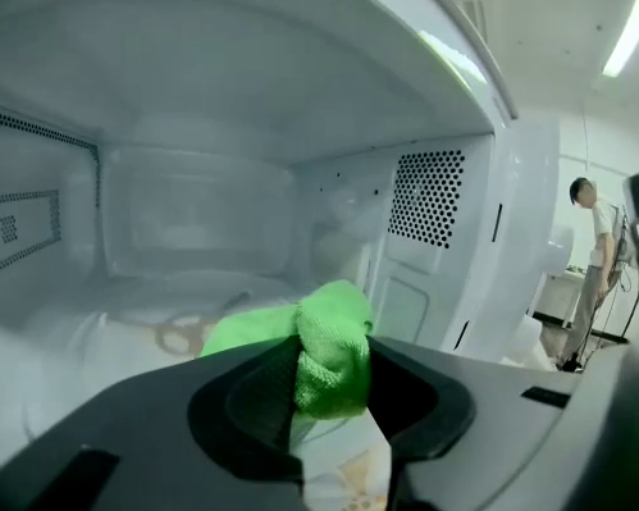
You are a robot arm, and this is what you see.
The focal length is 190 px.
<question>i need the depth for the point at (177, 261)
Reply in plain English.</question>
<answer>Roughly 24.8cm from the viewpoint.</answer>
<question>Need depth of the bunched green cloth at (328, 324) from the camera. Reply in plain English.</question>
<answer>Around 8.6cm.</answer>
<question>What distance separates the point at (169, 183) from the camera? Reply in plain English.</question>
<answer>Depth: 21.3cm.</answer>
